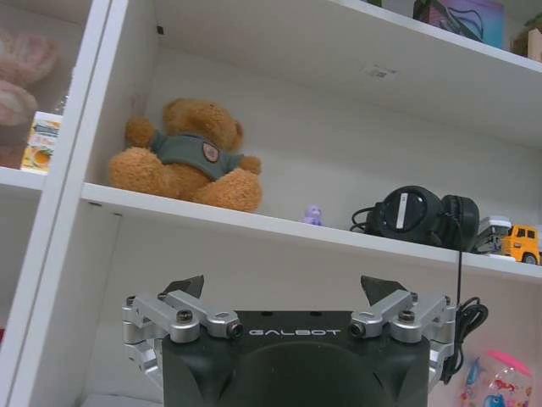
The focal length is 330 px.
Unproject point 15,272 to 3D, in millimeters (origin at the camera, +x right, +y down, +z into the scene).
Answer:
(-420, 111, 548)

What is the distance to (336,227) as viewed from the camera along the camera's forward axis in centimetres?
69.7

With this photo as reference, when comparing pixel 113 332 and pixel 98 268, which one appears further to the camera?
pixel 113 332

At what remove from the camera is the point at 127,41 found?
43.6 centimetres

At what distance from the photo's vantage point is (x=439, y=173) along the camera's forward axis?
77.3cm

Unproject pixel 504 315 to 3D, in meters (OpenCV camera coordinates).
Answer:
(0.554, 0.256, 0.766)

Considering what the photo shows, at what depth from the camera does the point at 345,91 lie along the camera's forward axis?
71.3 centimetres

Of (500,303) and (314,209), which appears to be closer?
(314,209)

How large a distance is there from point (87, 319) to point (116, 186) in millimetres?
236

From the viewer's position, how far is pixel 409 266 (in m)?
0.721

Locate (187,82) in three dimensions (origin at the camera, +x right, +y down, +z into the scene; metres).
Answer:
(-0.158, -0.245, 0.655)

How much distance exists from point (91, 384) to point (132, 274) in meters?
0.191

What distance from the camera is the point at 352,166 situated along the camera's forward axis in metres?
0.721

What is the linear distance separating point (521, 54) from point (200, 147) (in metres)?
0.749

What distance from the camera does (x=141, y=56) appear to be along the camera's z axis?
0.526 metres

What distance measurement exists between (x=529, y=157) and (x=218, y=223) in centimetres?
86.3

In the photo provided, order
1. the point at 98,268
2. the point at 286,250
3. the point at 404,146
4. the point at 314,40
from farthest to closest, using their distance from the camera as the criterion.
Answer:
the point at 404,146, the point at 286,250, the point at 314,40, the point at 98,268

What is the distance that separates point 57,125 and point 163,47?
33.2 centimetres

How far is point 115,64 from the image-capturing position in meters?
0.406

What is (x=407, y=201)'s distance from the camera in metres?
0.523

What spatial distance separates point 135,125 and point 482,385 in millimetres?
825

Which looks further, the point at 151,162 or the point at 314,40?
the point at 314,40

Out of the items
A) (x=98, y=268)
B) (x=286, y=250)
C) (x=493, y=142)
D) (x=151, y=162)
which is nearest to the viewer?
(x=151, y=162)
